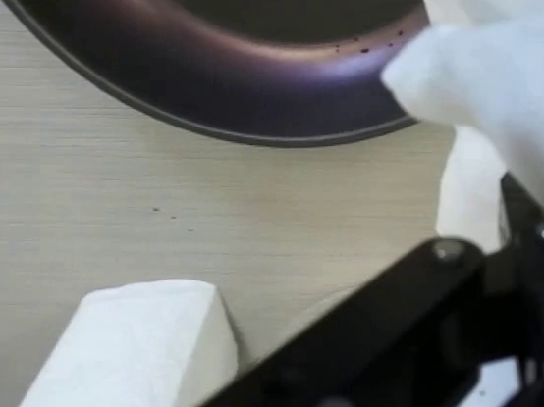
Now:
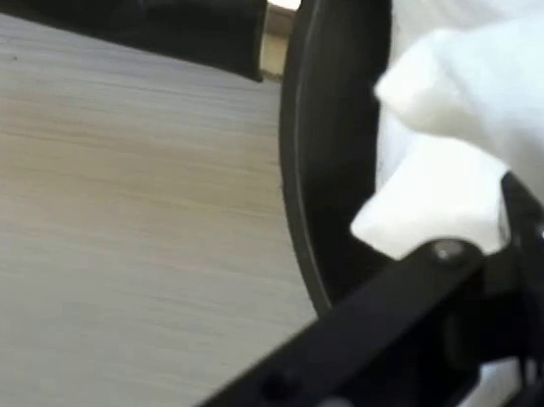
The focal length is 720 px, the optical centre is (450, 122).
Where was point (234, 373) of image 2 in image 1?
[74, 97]
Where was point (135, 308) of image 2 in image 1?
out of view
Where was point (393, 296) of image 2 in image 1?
on the gripper
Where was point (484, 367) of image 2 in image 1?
moved
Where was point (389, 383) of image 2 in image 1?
on the gripper
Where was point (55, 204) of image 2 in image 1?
out of view
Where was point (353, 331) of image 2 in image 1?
on the gripper
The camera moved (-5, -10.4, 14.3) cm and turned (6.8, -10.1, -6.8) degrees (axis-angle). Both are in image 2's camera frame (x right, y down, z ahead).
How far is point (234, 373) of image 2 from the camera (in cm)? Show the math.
Same point in image 1: (74, 97)
Lens distortion: small
Without the rotation = (74, 97) rotated by (-6.8, 10.1, 6.8) degrees = (223, 147)
Disparity in y = 147 − 373 = -226 px
Pixels from centre = 147 − 122 = 25 px
Depth = (focal length × move down − pixels from centre × move ahead) ÷ disparity = (720 × (-10.4) − 25 × 14.3) ÷ (-226) = (-7488 − 357.5) ÷ (-226) = -7845.5 ÷ (-226) = 34.7 cm
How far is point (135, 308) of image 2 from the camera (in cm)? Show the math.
Same point in image 1: out of view, so can't triangulate
Depth ≈ 34.5 cm
